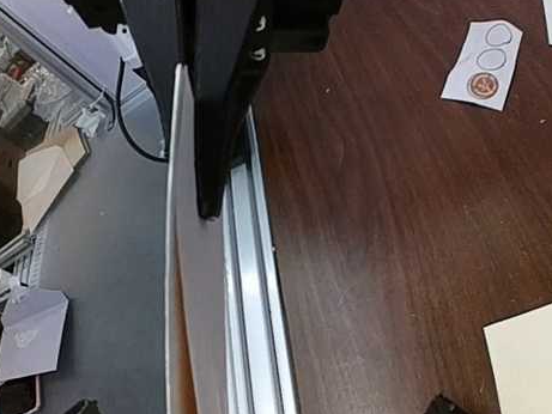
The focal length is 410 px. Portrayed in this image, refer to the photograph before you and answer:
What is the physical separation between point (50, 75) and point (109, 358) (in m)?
0.756

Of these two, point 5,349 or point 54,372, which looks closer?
point 54,372

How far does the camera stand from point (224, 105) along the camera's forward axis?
11.1cm

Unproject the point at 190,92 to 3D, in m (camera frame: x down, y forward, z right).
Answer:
(-0.032, 0.108, -0.023)

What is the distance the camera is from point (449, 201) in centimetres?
33.0

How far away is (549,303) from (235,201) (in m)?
0.333

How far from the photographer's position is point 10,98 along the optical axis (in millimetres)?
1094

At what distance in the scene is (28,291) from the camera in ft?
1.800

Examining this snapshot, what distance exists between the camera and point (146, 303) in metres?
0.456

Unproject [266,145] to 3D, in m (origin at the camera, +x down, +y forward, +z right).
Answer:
(-0.073, 0.476, -0.011)

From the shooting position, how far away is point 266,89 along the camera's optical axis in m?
0.527

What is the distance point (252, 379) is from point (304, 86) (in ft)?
1.125

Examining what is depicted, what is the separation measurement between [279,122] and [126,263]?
10.60 inches

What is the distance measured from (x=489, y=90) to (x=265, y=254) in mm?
278

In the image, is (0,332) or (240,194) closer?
(240,194)

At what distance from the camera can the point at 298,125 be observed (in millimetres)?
464

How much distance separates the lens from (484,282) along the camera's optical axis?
0.936 feet

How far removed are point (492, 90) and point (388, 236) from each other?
18.1 centimetres

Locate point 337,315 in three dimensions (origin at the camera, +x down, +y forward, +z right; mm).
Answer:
(92, 337, 53)

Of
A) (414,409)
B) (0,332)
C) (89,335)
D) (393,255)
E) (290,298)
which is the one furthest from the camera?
(0,332)

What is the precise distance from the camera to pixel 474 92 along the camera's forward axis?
36.0 cm

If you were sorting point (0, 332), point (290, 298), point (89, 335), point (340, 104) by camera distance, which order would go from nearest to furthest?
point (290, 298), point (340, 104), point (89, 335), point (0, 332)

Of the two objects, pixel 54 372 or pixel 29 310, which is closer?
pixel 54 372
